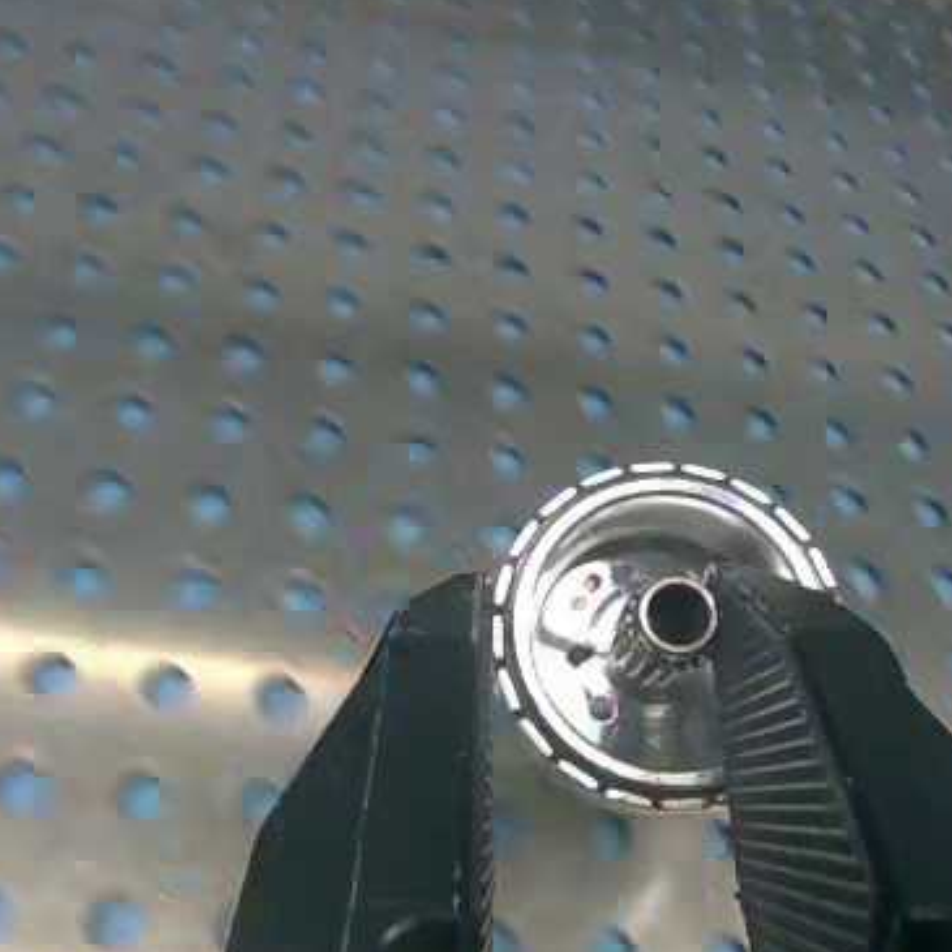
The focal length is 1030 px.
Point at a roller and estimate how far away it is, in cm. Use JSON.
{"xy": [663, 632], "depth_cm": 10.8}
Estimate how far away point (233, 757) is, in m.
0.15
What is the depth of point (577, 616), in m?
0.12
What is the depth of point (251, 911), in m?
0.06
